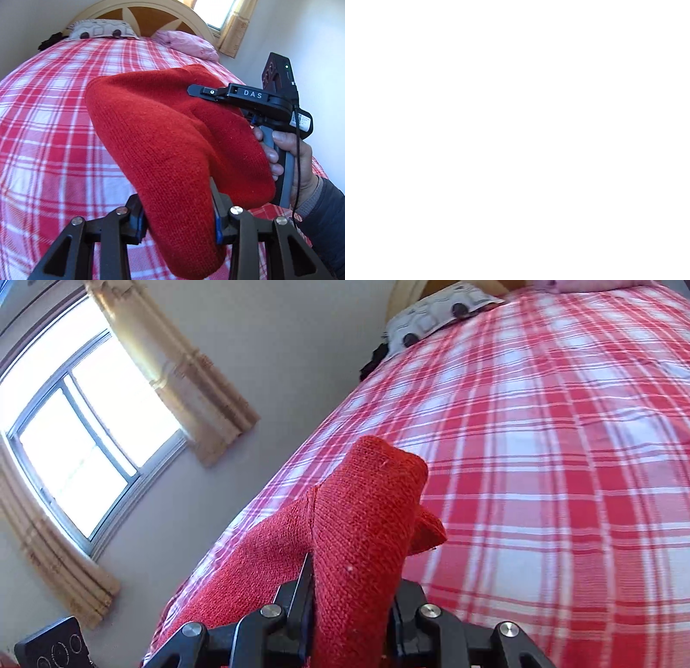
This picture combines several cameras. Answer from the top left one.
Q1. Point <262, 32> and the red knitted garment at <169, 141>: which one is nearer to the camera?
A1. The red knitted garment at <169, 141>.

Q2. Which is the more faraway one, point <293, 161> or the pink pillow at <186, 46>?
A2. The pink pillow at <186, 46>.

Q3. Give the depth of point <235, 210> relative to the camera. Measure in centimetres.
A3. Approx. 7.6 centimetres.

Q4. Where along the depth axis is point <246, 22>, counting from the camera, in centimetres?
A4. Approx. 136.1 centimetres.

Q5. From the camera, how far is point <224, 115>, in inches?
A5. Approx. 6.7 inches.

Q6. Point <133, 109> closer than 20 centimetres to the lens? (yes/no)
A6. Yes.

